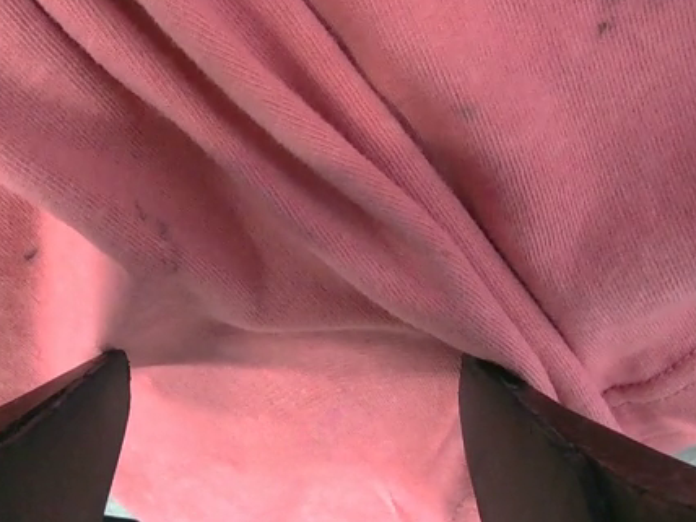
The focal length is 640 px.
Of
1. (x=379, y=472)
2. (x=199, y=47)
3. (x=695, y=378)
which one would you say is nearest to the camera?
(x=199, y=47)

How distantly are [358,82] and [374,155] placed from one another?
1.2 centimetres

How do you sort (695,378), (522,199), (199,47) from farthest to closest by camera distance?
(695,378)
(522,199)
(199,47)

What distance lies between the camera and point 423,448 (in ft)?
0.522

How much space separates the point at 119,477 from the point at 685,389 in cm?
14.7

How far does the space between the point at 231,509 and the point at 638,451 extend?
5.04 inches

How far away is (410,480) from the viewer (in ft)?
0.544

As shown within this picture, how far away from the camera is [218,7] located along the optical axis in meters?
0.096

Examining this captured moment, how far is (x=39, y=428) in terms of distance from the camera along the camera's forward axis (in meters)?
0.098

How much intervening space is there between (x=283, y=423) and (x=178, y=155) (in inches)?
2.93

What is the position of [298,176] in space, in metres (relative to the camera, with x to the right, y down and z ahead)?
(-0.009, -0.015, 0.111)

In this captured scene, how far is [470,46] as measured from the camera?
10.4 cm

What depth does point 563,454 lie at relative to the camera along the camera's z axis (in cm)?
8.7

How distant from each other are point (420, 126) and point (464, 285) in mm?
30

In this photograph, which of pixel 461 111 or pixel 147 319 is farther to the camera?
pixel 147 319

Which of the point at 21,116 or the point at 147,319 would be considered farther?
the point at 147,319

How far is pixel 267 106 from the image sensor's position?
10.1cm

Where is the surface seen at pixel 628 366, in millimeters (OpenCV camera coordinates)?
(60, 23, 139)

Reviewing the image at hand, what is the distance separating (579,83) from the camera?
108 mm

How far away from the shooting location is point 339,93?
105 millimetres

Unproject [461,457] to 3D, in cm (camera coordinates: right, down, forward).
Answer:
(2.8, 4.9, 15.9)

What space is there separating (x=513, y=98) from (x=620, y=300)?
0.149 ft

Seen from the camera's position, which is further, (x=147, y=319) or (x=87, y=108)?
(x=147, y=319)
